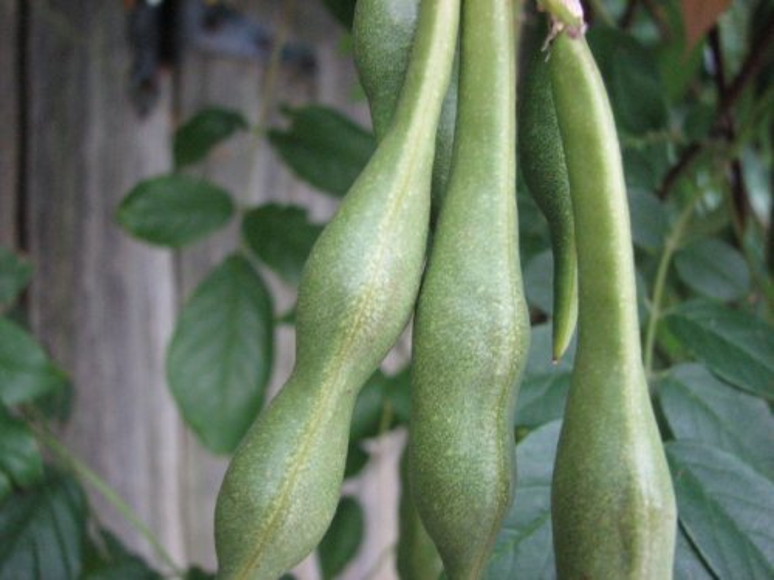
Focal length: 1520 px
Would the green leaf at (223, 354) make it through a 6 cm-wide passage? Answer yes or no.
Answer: yes
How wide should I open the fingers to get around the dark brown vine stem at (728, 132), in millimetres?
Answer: 4 mm
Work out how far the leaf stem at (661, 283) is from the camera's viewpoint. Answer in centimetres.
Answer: 36 cm
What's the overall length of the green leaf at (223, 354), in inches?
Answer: 2 in
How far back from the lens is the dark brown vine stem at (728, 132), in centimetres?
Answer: 42 cm
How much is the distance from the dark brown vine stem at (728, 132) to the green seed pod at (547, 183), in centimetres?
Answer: 16 cm
